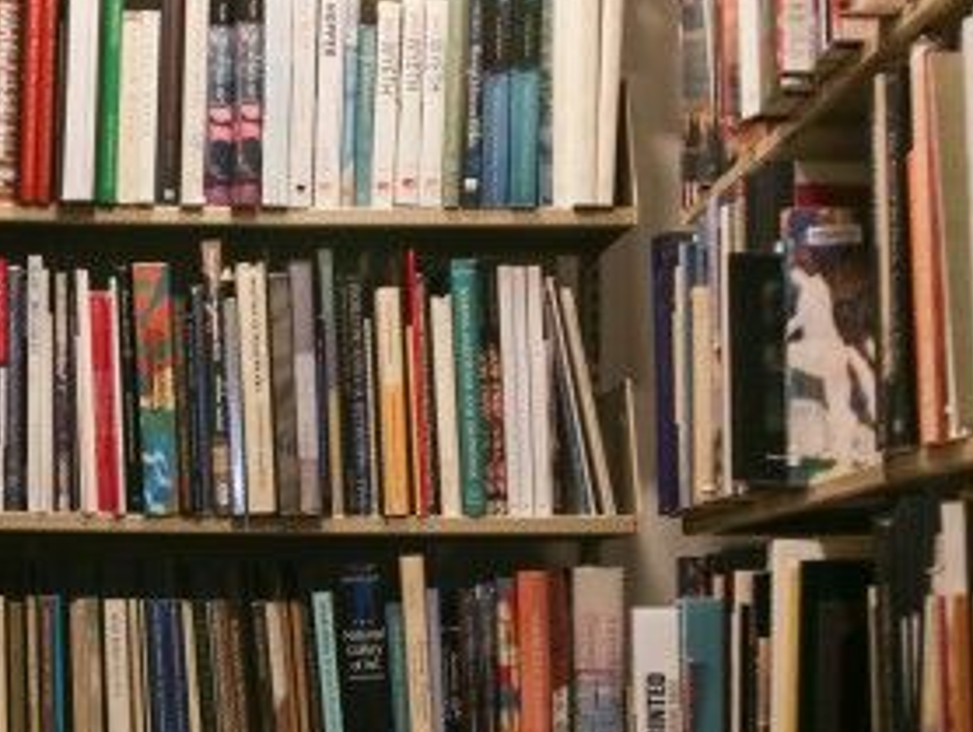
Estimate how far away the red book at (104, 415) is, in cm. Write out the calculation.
Endpoints: (101, 285), (111, 517)
True size ≈ 29.6 cm
Apparent size = √((111 - 101)² + (517 - 285)²) = 232 px
Focal length ≈ 2200 px
Depth = focal length × true size / apparent size = 2200 × 29.6 / 232 = 280.7 cm
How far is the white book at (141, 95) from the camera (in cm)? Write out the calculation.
Endpoints: (143, 10), (135, 205)
True size ≈ 25.2 cm
Apparent size = √((143 - 135)² + (205 - 10)²) = 195 px
Depth = focal length × true size / apparent size = 2200 × 25.2 / 195 = 284.3 cm
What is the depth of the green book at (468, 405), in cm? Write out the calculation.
Endpoints: (463, 268), (474, 512)
True size ≈ 31.4 cm
Apparent size = √((474 - 463)² + (512 - 268)²) = 244 px
Depth = focal length × true size / apparent size = 2200 × 31.4 / 244 = 283.1 cm
